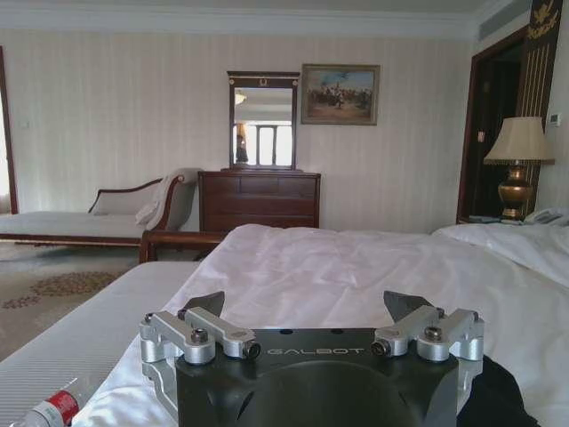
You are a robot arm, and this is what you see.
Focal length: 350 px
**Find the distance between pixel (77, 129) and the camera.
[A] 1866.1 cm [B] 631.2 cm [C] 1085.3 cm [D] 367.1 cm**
D

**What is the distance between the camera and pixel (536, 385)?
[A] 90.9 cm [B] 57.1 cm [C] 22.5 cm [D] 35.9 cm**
B

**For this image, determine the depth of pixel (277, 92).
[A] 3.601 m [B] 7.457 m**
A

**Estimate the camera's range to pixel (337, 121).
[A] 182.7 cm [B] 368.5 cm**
B

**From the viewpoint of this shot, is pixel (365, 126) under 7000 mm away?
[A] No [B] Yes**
B

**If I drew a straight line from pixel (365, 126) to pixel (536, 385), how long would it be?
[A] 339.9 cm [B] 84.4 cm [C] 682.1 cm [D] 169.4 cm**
A

